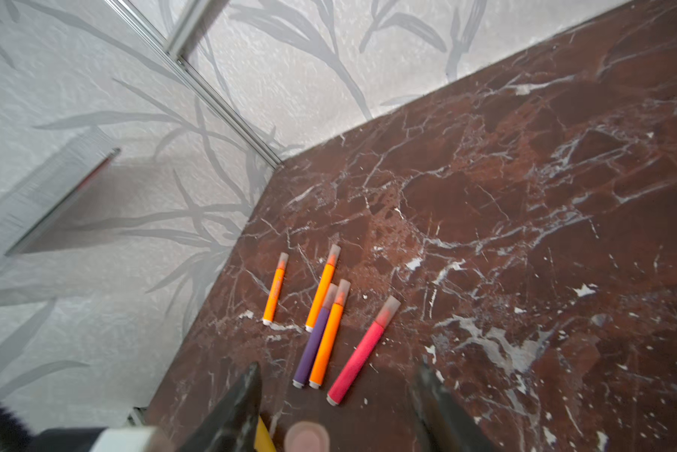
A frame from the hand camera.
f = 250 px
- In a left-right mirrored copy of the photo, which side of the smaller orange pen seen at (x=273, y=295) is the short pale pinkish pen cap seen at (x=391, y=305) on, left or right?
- left
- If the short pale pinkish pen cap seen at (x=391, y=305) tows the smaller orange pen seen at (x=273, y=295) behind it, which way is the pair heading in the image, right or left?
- right
